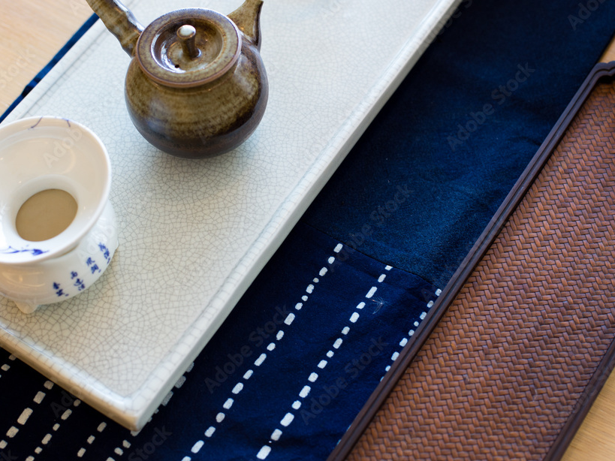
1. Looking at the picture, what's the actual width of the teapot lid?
Approximately 2.0 inches.
